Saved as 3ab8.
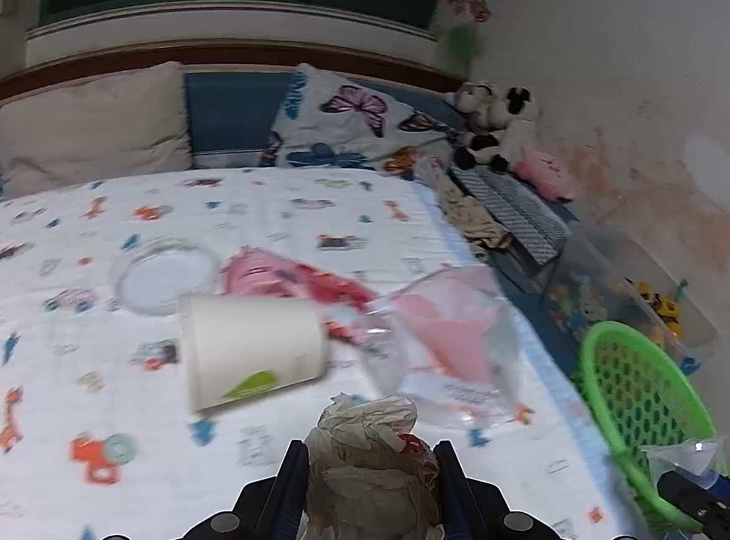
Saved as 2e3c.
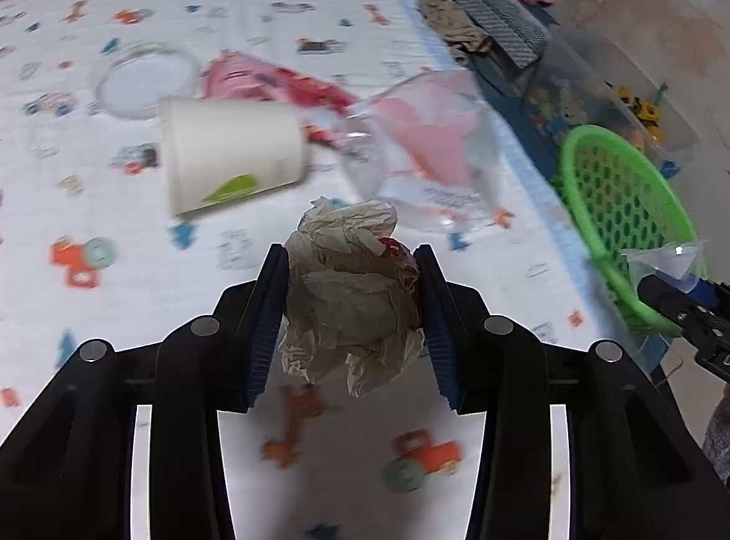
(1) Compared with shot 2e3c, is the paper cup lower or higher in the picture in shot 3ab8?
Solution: lower
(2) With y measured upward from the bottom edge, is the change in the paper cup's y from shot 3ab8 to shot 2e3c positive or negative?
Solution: positive
